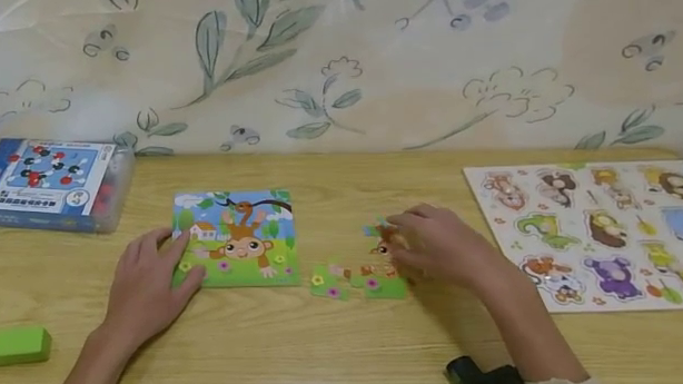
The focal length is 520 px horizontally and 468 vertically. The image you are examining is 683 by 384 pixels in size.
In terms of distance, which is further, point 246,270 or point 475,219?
point 475,219

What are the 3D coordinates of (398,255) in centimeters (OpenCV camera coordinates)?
(6.0, 7.8, 61.5)

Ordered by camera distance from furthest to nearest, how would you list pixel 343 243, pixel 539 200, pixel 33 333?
pixel 539 200 → pixel 343 243 → pixel 33 333

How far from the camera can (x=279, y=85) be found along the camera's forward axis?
0.631 meters

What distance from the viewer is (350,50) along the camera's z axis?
1.979ft

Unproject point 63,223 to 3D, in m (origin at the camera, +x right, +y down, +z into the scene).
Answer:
(-0.332, 0.045, 0.578)

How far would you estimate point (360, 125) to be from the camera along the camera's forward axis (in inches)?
27.91

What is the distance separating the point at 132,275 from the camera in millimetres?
533

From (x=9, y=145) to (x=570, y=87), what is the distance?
724 mm

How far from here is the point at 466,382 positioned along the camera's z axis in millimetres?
539

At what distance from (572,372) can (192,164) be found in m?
0.488

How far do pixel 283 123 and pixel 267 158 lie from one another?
0.219 feet

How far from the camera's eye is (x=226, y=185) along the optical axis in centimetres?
68.3

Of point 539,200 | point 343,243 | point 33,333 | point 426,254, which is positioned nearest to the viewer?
point 33,333

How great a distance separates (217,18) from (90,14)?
0.138 m

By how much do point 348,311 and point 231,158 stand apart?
0.930ft

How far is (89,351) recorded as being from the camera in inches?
18.50

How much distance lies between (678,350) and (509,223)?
0.657 feet

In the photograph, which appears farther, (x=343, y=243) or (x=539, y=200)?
(x=539, y=200)

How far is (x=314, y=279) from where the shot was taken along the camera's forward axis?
1.974 feet

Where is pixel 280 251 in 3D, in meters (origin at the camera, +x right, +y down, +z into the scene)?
(-0.072, 0.078, 0.621)

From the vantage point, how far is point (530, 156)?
0.798m

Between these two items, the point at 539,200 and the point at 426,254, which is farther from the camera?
the point at 539,200
